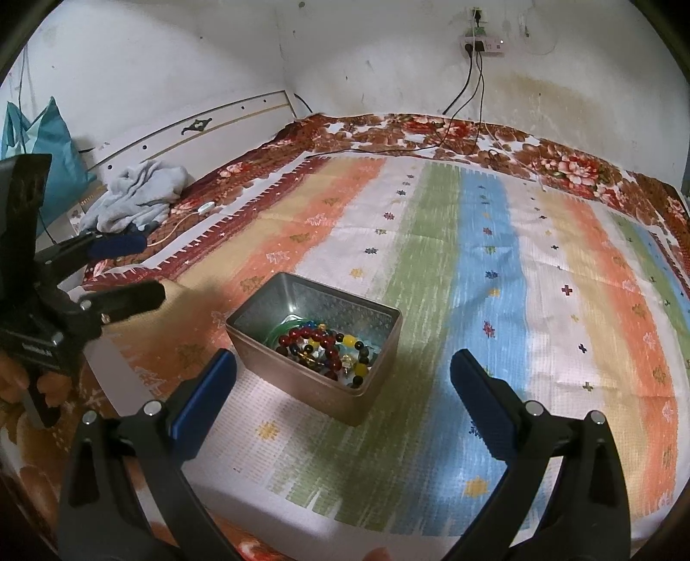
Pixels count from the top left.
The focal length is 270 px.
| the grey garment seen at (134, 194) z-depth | 0.51 meters. |
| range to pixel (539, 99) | 0.67 meters. |
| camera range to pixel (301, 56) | 1.00 meters. |
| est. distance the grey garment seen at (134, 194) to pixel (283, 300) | 0.59 meters. |
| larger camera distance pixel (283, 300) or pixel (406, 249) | Pixel (406, 249). |
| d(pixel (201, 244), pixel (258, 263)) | 0.17 meters. |
